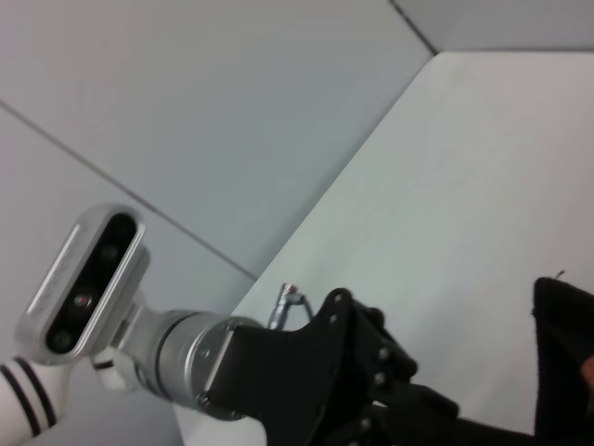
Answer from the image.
1. How far does the spot at x=12, y=162 sit from the spot at x=477, y=296?
A) 27.9 centimeters
B) 99.7 centimeters
C) 52.7 centimeters
D) 188.6 centimeters
C) 52.7 centimeters
2. closer one? the spot at x=281, y=91 / the spot at x=477, y=296
A) the spot at x=477, y=296
B) the spot at x=281, y=91
A) the spot at x=477, y=296
3. Estimate how far from the lens the spot at x=122, y=168 is.
A) 24.6 centimeters
B) 116.7 centimeters
C) 69.4 centimeters
D) 41.3 centimeters
C) 69.4 centimeters
4. Estimate how far the spot at x=122, y=168 lies from the spot at x=23, y=392 in the physical scene.
A) 35.6 centimeters
B) 68.0 centimeters
A) 35.6 centimeters
